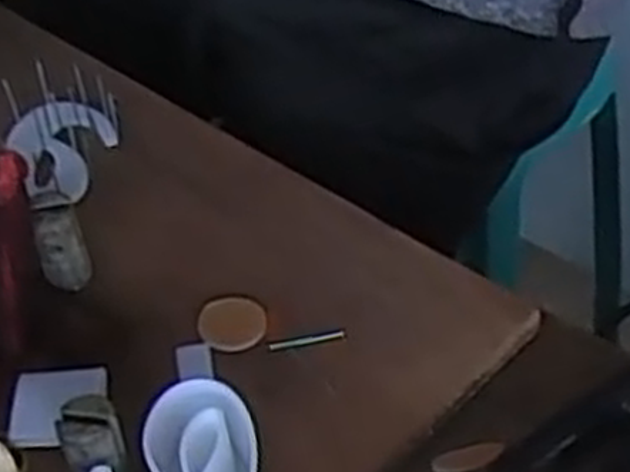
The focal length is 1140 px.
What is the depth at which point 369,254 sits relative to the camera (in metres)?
0.601

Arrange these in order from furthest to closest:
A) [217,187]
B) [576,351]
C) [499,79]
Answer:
[499,79] → [217,187] → [576,351]

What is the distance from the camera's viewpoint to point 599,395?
1.693 ft

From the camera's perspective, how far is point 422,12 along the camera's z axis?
71.3 cm

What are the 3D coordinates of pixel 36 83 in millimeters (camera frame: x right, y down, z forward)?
(-172, -95, 709)

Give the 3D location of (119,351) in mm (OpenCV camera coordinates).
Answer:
(-94, 55, 551)

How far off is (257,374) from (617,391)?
0.169 meters

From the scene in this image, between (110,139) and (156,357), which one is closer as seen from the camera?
(156,357)

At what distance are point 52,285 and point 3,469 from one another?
0.630 ft

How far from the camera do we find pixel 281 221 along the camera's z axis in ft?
2.040

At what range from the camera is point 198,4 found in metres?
0.807

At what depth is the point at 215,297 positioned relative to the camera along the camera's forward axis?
579mm

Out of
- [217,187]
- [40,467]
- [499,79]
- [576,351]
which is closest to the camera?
[40,467]

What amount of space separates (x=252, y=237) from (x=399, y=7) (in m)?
0.197

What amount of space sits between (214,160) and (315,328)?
152 millimetres

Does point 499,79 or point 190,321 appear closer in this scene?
point 190,321

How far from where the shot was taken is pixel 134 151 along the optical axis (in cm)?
67.6

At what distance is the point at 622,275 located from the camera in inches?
52.84

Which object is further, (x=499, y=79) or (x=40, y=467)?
(x=499, y=79)

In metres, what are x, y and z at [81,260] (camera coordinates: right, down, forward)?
(-0.119, 0.012, 0.584)

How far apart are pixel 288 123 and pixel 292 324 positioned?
0.208 m

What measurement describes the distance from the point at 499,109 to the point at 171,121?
211mm

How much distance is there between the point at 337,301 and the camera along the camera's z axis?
0.579 m
